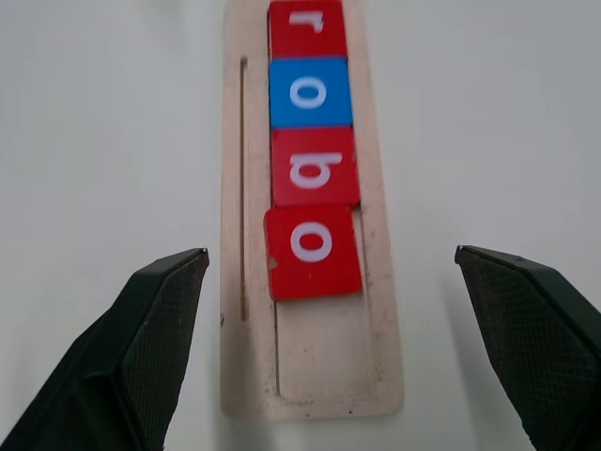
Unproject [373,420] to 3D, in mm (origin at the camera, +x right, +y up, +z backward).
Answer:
(26, -64, -120)

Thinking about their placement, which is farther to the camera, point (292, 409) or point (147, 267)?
point (292, 409)

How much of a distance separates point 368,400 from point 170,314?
0.251ft

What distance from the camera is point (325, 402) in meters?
0.118

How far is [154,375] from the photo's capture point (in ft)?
0.221

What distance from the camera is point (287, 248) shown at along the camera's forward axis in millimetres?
121

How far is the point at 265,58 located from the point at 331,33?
0.098 ft

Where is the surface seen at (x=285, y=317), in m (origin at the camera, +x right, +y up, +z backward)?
(-0.003, -0.031, -0.123)

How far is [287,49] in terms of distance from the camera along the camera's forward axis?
0.151m

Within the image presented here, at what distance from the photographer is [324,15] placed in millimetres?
157

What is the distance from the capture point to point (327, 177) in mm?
132

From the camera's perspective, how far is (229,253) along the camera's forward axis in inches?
5.21

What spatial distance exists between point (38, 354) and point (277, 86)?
133 millimetres

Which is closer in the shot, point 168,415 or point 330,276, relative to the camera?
point 168,415

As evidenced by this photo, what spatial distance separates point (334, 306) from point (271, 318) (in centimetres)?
2.1

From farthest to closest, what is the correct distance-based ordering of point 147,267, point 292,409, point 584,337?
point 292,409
point 147,267
point 584,337

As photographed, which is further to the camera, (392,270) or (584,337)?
(392,270)

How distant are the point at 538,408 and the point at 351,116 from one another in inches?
4.26

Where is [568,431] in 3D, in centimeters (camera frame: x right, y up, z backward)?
(4.7, -3.5, -6.3)

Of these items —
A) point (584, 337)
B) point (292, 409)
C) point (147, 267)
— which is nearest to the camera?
point (584, 337)

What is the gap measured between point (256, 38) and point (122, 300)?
0.133 meters

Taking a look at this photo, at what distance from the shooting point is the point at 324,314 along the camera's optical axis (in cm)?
12.4

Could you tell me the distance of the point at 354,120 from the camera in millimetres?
148
